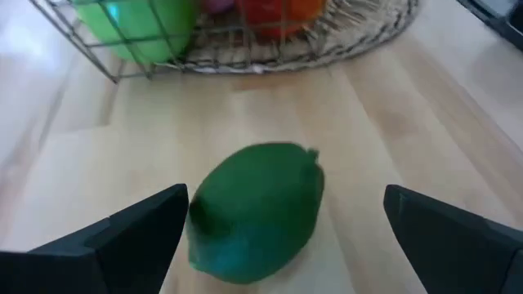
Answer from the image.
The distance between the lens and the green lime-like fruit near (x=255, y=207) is 10 cm.
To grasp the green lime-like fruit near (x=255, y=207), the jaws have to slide left.
